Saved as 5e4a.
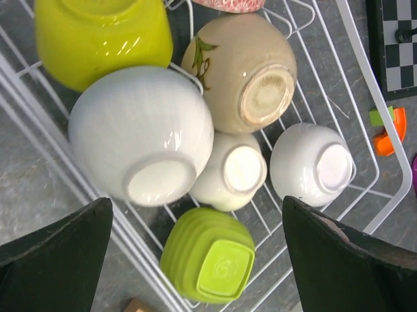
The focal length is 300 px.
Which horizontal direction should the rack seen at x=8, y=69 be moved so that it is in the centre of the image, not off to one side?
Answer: right
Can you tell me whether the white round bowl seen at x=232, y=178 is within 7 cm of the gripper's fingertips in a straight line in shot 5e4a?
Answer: no
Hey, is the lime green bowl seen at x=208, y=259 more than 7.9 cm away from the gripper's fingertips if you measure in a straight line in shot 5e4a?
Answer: yes
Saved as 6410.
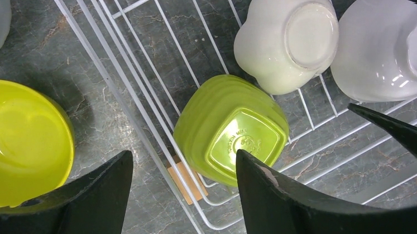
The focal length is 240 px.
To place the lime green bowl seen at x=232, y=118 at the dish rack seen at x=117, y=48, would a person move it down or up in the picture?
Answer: up
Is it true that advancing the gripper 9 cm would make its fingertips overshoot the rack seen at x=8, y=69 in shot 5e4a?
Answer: no
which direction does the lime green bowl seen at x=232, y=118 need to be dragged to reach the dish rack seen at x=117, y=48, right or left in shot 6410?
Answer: left
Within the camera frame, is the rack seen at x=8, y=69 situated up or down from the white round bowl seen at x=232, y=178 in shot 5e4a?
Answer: up
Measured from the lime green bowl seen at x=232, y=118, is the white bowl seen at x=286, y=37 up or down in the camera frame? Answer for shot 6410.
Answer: up
